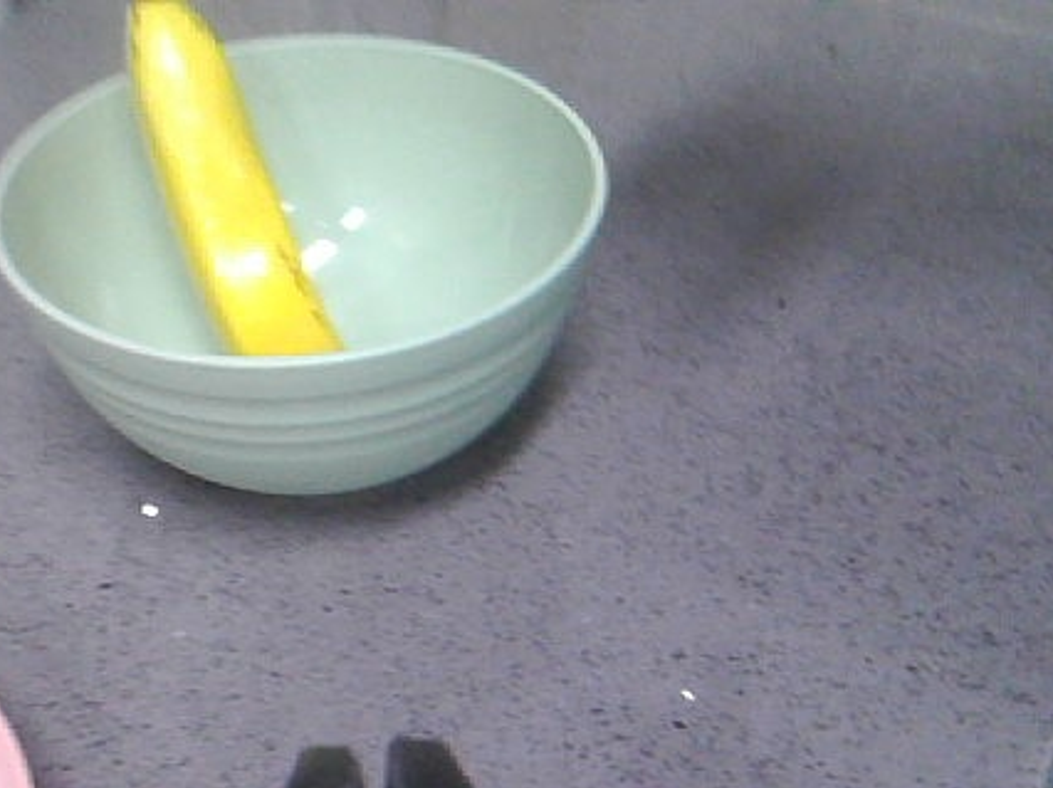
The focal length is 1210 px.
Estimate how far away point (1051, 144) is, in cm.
56.2
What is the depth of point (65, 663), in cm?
37.4
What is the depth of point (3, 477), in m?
0.433
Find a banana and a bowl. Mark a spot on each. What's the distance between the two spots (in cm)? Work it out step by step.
Banana: pixel (223, 198), depth ≈ 42.3 cm
Bowl: pixel (443, 184), depth ≈ 46.2 cm
Difference in the image plane ≈ 8.0 cm
Depth difference = 46.2 - 42.3 = 3.9 cm
Distance = sqrt(difference in the image plane^2 + depth difference^2) = sqrt(8.0^2 + 3.9^2) = 8.9 cm
